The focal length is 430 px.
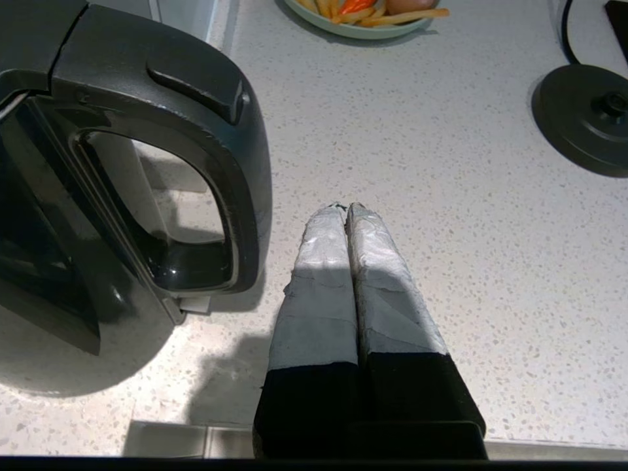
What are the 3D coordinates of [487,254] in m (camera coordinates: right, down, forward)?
(0.147, 0.016, 0.362)

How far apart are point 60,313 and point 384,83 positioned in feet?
1.210

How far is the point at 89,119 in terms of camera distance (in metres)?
0.115

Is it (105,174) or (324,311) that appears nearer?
(324,311)

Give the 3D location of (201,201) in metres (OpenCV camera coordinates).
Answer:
(-0.092, -0.027, 0.347)

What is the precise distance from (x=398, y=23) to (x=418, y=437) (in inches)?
18.60

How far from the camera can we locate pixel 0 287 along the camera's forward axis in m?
0.145

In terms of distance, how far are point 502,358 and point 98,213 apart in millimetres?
295

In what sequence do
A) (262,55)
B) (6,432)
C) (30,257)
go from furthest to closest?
(262,55)
(6,432)
(30,257)

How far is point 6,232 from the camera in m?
0.129

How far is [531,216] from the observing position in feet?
1.269

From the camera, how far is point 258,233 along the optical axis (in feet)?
0.549

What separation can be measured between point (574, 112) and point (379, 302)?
17.41 inches

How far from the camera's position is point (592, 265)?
0.371 metres

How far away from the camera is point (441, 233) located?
36.5 centimetres

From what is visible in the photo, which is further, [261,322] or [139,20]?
[261,322]

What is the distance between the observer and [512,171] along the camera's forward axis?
40.9cm
